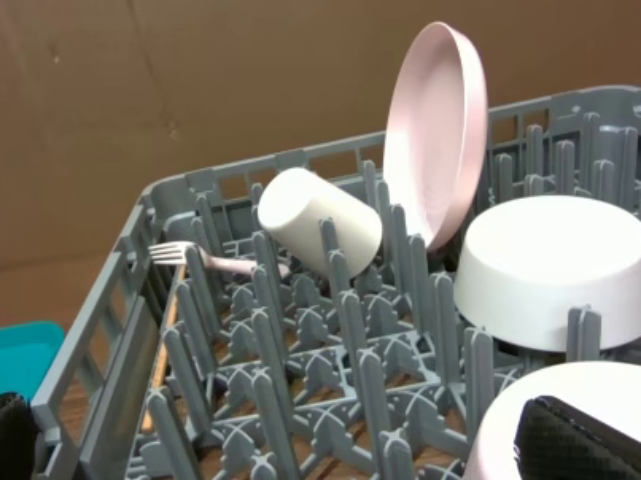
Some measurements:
To line the gripper up with the small white bowl near 557,256, it needs to move 15.6 cm right.
The range from the camera to the small white bowl near 557,256 is 28.6 cm.
